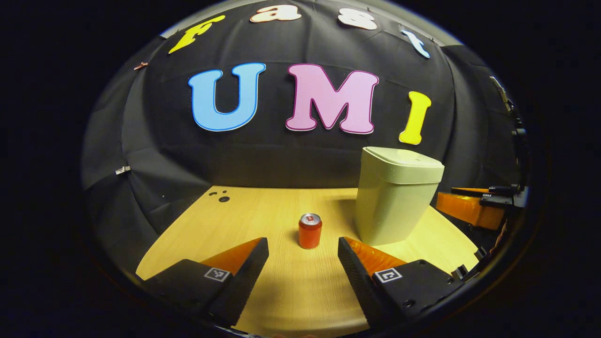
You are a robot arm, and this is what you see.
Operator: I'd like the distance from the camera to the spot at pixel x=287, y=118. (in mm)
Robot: around 532 mm
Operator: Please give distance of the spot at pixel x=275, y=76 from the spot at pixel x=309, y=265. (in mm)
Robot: around 694 mm
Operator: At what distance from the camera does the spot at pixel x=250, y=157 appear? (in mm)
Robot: around 616 mm
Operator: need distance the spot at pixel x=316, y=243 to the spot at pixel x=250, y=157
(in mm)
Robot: around 465 mm
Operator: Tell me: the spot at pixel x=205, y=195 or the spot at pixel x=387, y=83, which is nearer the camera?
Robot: the spot at pixel x=387, y=83
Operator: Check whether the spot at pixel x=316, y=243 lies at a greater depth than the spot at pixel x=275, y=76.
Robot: no
